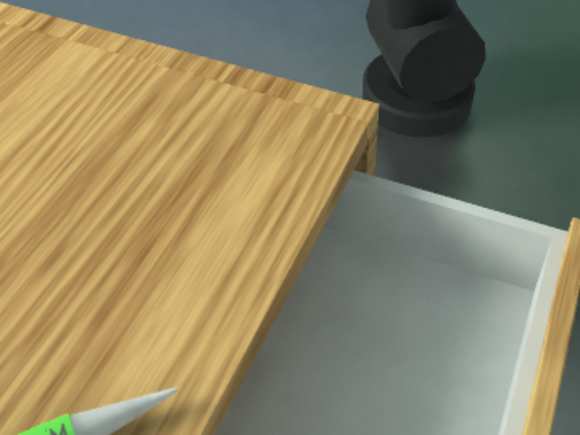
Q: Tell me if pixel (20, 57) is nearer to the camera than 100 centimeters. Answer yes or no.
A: yes
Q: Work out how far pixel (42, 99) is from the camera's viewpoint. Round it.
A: 48 centimeters
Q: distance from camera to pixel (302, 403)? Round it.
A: 44 centimeters
